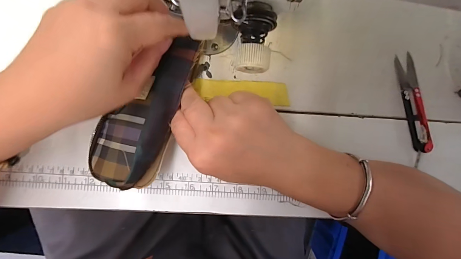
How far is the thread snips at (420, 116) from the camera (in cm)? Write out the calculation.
Opposite edges: (407, 53), (430, 151)
Actual size ≈ 10.7 cm
Apparent size = √((430 − 407)² + (151 − 53)²) = 101 px
Focal length ≈ 250 px
Depth = focal length × actual size ÷ apparent size = 250 × 10.7 ÷ 101 = 26.5 cm
